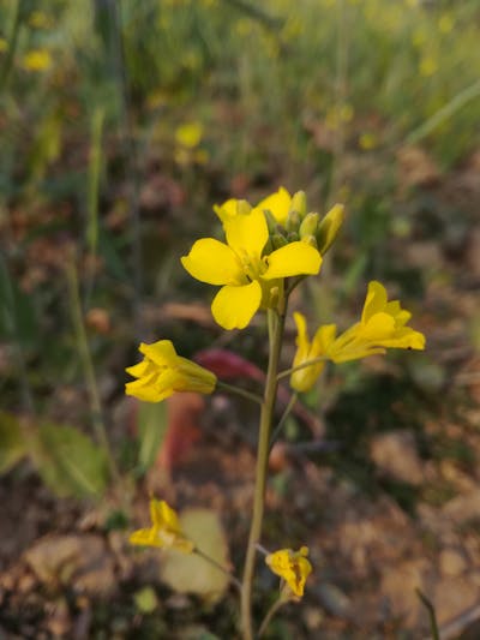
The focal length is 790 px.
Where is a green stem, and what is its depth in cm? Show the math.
Location: (262, 467)
Opposite edges: (243, 638), (283, 309)
Size in pixels = √((283 − 243)² + (638 − 309)²) = 331 px
Real size ≈ 6.0 cm
Distance from the camera = focal length × real size ÷ size in pixels = 790 × 6.0 ÷ 331 = 14.3 cm
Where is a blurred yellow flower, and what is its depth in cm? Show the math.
Location: (167, 374)
Opposite edges: (126, 370), (216, 378)
Size in pixels = √((216 − 126)² + (378 − 370)²) = 90 px
Real size ≈ 1.6 cm
Distance from the camera = focal length × real size ÷ size in pixels = 790 × 1.6 ÷ 90 = 14.0 cm
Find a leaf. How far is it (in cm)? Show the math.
Location: (196, 564)
Opposite edges: (195, 593), (204, 509)
Size in pixels = √((204 − 195)² + (593 − 509)²) = 84 px
Real size ≈ 2.1 cm
Distance from the camera = focal length × real size ÷ size in pixels = 790 × 2.1 ÷ 84 = 19.8 cm
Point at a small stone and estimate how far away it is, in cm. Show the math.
Location: (73, 562)
Opposite edges: (27, 551), (114, 572)
Size in pixels = √((114 − 27)² + (572 − 551)²) = 89 px
Real size ≈ 2.3 cm
Distance from the camera = focal length × real size ÷ size in pixels = 790 × 2.3 ÷ 89 = 20.4 cm
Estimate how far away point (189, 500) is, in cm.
21.8
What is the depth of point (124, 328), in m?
0.27
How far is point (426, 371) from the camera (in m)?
0.27
